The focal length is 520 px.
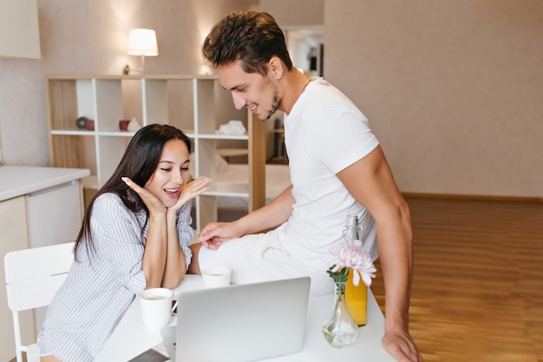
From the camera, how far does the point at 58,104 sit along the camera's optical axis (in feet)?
10.7

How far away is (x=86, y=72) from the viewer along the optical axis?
12.2ft

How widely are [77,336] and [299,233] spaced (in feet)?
2.17

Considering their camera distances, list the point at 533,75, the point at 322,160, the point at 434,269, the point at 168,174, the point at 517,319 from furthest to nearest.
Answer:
the point at 533,75
the point at 434,269
the point at 517,319
the point at 168,174
the point at 322,160

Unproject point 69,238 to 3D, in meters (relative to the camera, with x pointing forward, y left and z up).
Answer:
(2.59, 1.01, -0.29)

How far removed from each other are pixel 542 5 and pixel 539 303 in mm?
3585

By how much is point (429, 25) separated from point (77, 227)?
14.3ft

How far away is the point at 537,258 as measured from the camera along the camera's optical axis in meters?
3.83

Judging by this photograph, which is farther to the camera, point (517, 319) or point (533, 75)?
point (533, 75)

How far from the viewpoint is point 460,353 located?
244 cm

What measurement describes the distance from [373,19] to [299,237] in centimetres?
467

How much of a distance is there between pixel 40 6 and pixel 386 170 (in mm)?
2769

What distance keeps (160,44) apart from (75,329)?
13.6ft

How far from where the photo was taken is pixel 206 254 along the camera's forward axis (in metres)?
1.68

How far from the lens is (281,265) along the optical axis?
1483 millimetres

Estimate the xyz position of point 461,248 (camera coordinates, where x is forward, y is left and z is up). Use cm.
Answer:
(404, -148, -53)

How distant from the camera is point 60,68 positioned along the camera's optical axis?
3.37 metres

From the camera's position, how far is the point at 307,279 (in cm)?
99

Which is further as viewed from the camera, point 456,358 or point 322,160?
point 456,358

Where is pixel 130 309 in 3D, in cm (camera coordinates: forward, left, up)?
(124, 34, -31)

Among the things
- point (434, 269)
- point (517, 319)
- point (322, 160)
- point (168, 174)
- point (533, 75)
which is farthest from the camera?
point (533, 75)

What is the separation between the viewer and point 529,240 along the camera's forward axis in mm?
4234

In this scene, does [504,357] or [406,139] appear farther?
[406,139]
